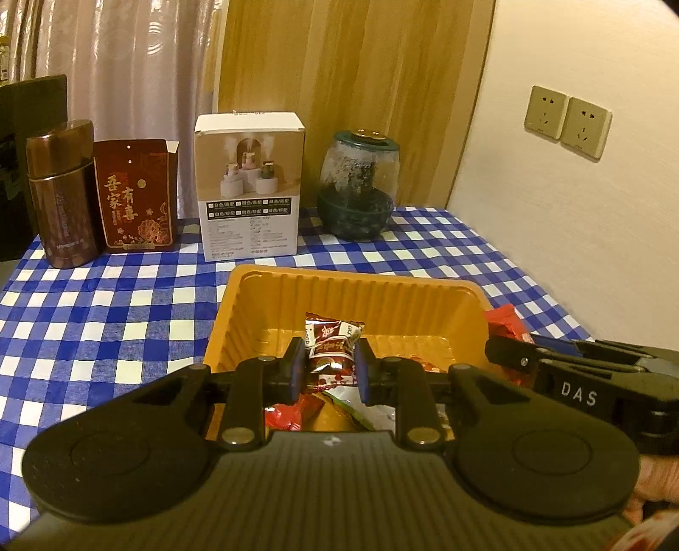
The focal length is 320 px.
* **depth reading for the brown-and-red candy packet at pixel [332, 349]:** 153mm
* **the spot at [595, 198] camera range:** 362mm
* **the spot at [576, 274] depth value:** 412mm
* **camera range to the spot at [391, 208]:** 501mm
* **the brown-and-red candy packet at pixel [332, 349] / the spot at [576, 274] distance:** 484mm
* **depth to the spot at [393, 73]:** 477mm
* **real distance the spot at [595, 198] to the spot at [440, 148]:** 339mm
